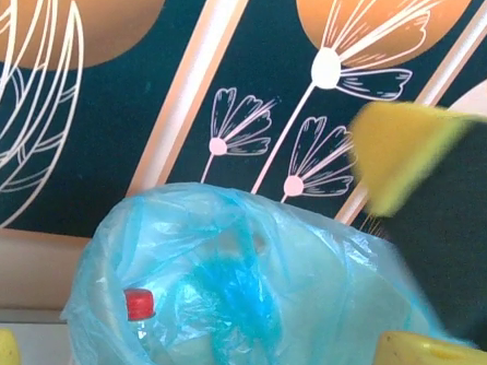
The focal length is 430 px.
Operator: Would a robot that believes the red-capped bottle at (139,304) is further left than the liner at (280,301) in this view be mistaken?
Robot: No
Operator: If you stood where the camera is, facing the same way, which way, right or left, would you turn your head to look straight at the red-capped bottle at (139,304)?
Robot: Left
